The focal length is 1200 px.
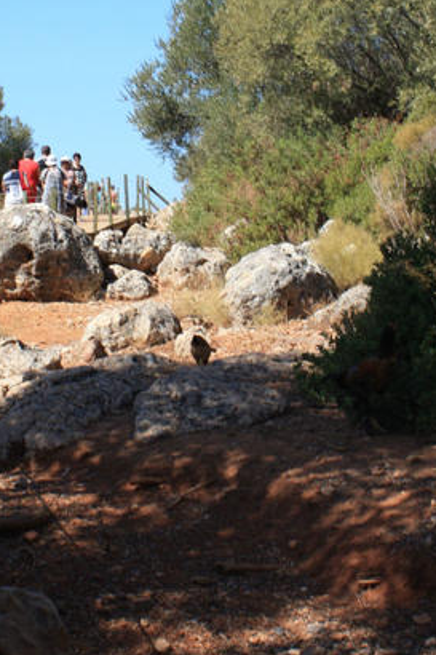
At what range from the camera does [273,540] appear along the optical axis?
6.57 m

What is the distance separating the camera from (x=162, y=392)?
27.2ft

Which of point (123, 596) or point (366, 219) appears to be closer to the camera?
point (123, 596)

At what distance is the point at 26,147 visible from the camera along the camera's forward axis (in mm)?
56621

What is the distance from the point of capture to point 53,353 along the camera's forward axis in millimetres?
10786

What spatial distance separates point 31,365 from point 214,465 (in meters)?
3.74

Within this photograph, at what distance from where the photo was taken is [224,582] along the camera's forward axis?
20.6 feet

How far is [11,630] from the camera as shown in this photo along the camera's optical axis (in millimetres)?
4766

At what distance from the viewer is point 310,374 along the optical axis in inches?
329

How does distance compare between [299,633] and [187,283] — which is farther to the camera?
[187,283]

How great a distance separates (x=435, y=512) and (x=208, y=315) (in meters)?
7.66

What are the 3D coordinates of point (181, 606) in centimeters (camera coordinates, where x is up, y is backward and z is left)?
(-134, -604, 18)

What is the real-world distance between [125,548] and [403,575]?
1.54m

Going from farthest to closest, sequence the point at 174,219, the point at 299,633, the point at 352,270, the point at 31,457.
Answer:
the point at 174,219 → the point at 352,270 → the point at 31,457 → the point at 299,633

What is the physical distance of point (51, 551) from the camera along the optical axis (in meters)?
6.56

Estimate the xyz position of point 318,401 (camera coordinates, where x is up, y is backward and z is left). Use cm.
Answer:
(-49, -823, -67)

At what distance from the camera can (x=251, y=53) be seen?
3276 cm

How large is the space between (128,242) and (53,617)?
18.0 m

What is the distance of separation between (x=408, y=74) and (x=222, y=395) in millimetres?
21955

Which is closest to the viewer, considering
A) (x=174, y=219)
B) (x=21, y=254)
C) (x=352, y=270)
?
(x=352, y=270)

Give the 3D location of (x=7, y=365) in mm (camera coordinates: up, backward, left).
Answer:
(-329, -10627, 1860)

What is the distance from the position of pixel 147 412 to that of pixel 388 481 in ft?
6.72

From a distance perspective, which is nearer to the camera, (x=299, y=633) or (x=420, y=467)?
(x=299, y=633)
